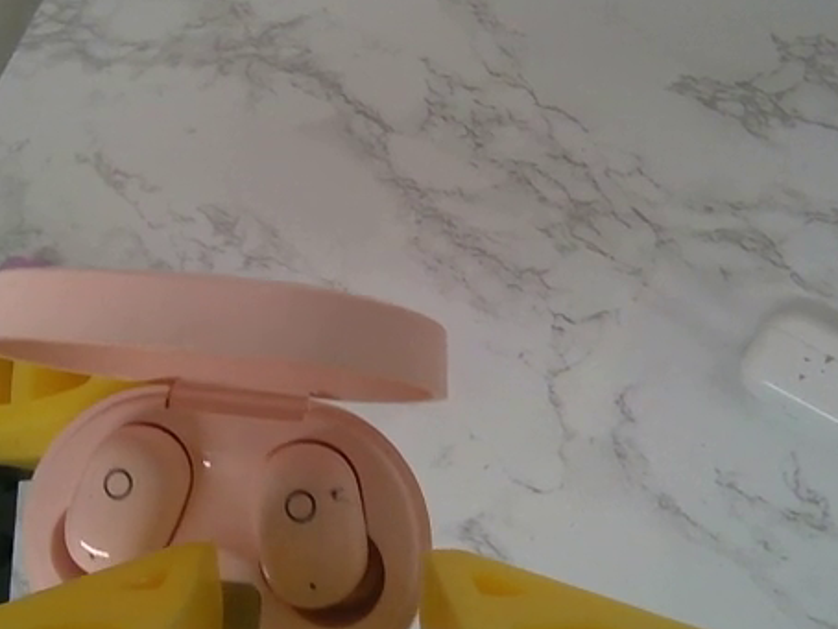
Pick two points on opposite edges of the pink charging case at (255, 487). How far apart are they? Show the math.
Real size ~ 5.7 cm
Endpoints: (40, 465), (425, 505)
Size in pixels = sqrt((425 - 40)**2 + (505 - 465)**2) = 387 px
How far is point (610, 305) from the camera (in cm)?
38.8
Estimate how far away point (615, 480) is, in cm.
36.3
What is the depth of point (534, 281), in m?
0.409
